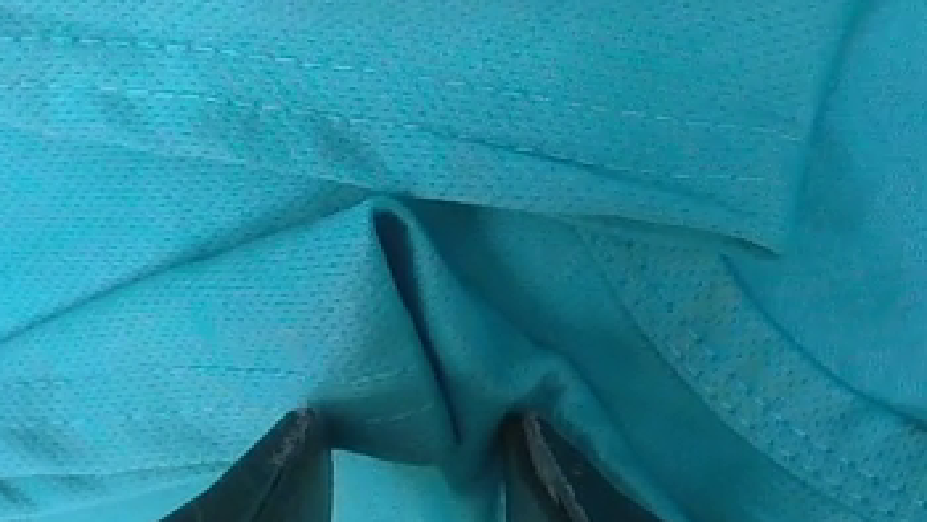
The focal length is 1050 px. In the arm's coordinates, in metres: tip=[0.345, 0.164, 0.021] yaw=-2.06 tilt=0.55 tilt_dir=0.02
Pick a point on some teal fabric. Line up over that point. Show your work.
Teal fabric: pixel (99, 64)
Going straight down, the gripper lands at: (413, 433)
Error right in the picture ≈ -0.041 m
Error up in the picture ≈ 0.051 m
Picture right, in the arm's axes = (cos(yaw), sin(yaw)) = (cos(-2.06), sin(-2.06)) = (-0.470, -0.883)
Picture up, in the arm's axes = (-sin(yaw), cos(yaw)) = (0.883, -0.470)
Move = error right × picture right + error up × picture up = -0.041 × (-0.470, -0.883) + 0.051 × (0.883, -0.470) = (0.064, 0.012) m
New position = tip + move = (0.345, 0.164) + (0.064, 0.012) = (0.409, 0.176) m
Distance to move = √(0.064² + 0.012²) = 0.065 m
Lined up before the move (within 0.02 m)? 0.065 ≥ 0.02, so no
